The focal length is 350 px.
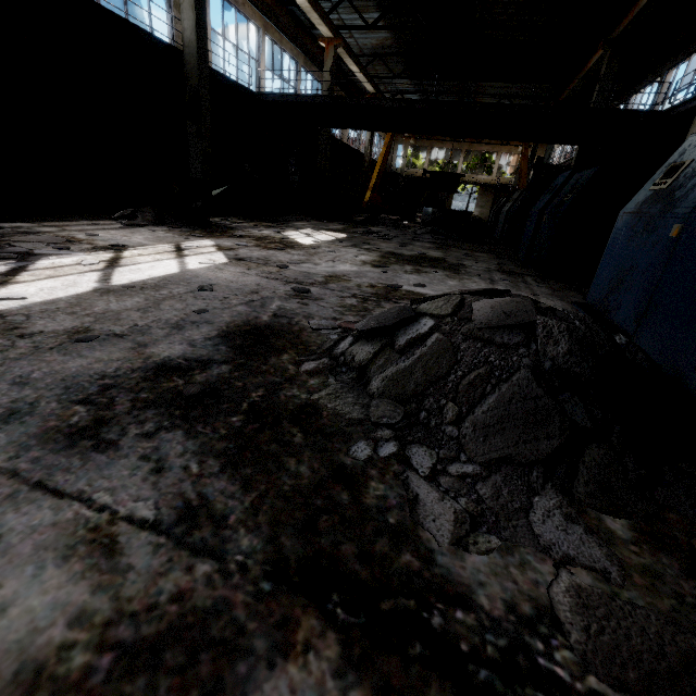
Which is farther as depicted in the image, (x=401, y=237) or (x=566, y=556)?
(x=401, y=237)

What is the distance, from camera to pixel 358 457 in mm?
1274

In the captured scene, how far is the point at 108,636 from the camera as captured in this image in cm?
71

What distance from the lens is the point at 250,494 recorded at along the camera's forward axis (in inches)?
42.3

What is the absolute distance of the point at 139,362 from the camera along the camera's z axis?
5.71 ft

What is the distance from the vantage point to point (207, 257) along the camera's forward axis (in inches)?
169

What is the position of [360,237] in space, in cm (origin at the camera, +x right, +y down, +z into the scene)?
(30, -268, 846)

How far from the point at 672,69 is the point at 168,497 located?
24191mm

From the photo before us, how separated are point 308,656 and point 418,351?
49.9 inches

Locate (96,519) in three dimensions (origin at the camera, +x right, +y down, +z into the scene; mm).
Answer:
(-681, 463, 941)

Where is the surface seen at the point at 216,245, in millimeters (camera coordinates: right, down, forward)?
(-1952, -1531, 5184)

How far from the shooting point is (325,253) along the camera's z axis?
18.2ft

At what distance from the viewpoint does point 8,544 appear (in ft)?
2.81

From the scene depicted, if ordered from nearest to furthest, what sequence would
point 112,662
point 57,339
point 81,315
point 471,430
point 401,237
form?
point 112,662 → point 471,430 → point 57,339 → point 81,315 → point 401,237

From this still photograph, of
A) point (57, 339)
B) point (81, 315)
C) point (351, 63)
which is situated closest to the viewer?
point (57, 339)

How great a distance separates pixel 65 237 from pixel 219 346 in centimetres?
402

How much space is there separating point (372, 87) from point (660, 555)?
2900cm

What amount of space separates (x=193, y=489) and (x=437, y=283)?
390cm

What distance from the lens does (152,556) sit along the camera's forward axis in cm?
87

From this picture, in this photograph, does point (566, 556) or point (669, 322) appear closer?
point (566, 556)

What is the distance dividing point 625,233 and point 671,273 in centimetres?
128

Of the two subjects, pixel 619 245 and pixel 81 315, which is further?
pixel 619 245

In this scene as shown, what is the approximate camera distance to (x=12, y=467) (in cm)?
107
